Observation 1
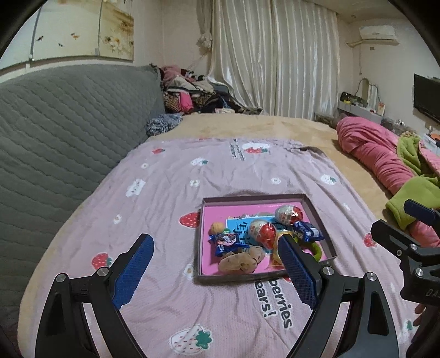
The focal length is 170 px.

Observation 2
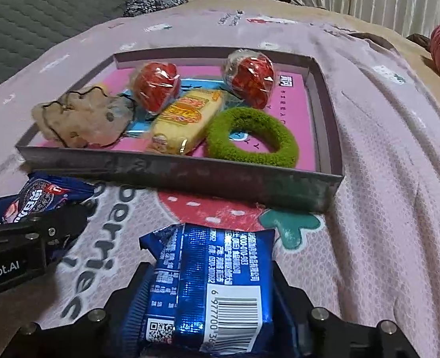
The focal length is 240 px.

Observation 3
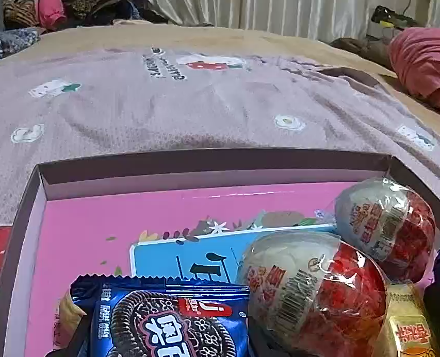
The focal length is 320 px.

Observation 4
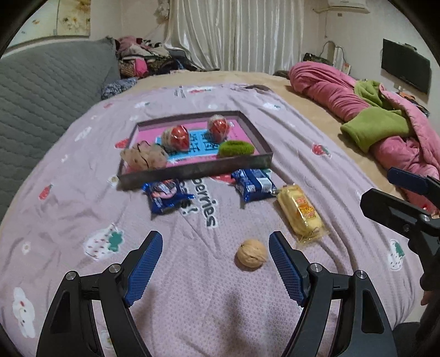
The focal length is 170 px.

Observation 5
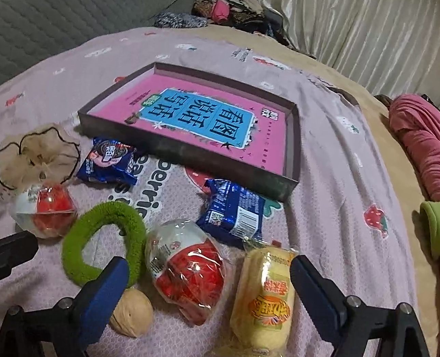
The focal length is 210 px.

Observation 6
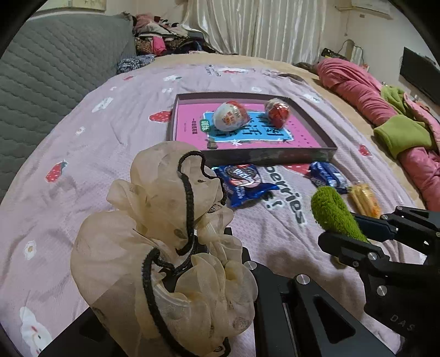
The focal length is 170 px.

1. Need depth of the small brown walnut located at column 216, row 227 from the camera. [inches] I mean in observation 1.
15.2 inches
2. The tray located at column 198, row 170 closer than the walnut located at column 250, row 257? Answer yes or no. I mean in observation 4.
No
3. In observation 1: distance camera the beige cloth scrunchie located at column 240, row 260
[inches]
10.7 inches
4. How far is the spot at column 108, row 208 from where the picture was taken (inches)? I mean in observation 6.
7.1 inches
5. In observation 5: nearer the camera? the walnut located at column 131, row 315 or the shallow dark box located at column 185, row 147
The walnut
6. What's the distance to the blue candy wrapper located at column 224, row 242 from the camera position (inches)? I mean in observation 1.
13.3 inches
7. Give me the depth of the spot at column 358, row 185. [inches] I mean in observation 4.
11.2 inches
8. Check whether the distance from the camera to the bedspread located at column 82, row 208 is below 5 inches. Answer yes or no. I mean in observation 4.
No
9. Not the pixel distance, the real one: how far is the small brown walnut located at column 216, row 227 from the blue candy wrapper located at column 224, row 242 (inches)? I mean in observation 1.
2.1 inches
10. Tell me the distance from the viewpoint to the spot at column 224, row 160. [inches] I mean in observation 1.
27.0 inches
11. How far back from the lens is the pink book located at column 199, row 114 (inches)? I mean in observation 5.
12.7 inches
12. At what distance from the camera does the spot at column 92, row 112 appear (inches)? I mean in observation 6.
14.1 inches
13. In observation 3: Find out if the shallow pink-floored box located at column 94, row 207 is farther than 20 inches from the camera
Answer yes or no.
No
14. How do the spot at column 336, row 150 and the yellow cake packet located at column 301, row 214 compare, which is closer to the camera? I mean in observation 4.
The yellow cake packet located at column 301, row 214
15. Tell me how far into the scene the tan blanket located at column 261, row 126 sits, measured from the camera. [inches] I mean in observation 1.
45.1 inches
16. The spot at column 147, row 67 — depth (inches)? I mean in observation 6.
32.3 inches
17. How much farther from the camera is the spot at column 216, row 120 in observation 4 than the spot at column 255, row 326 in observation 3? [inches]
10.7 inches
